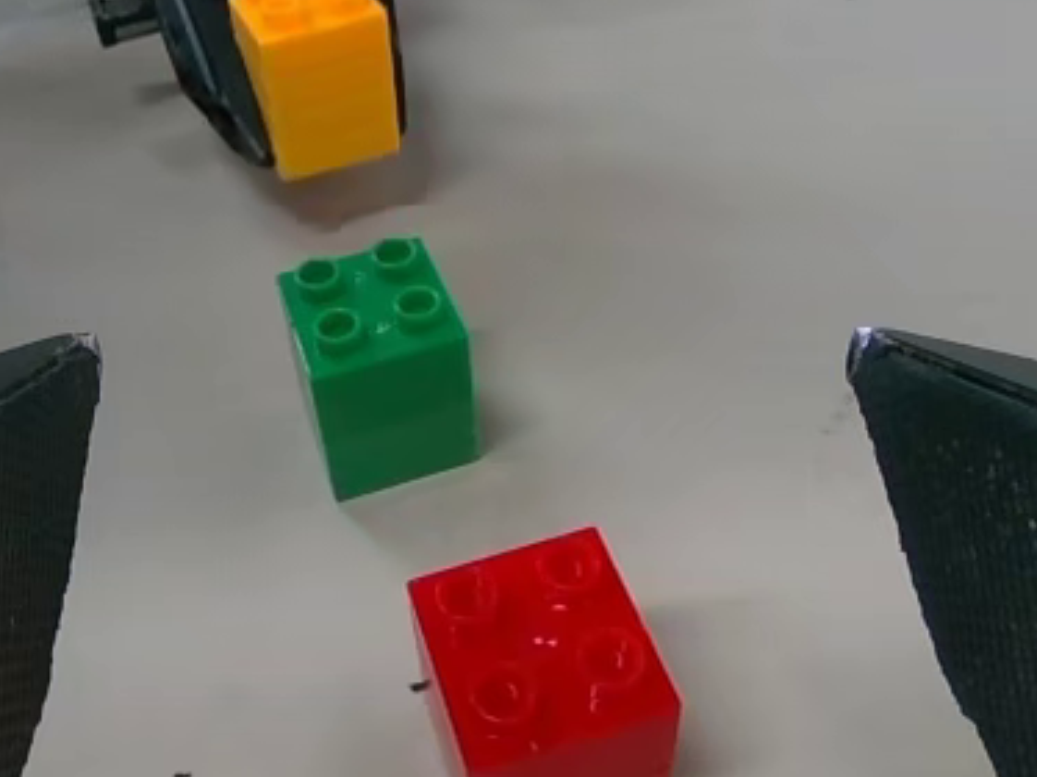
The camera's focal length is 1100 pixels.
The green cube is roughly 3.0 centimetres across.
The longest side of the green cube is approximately 4.5 centimetres.
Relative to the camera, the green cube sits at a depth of 20.0 centimetres.
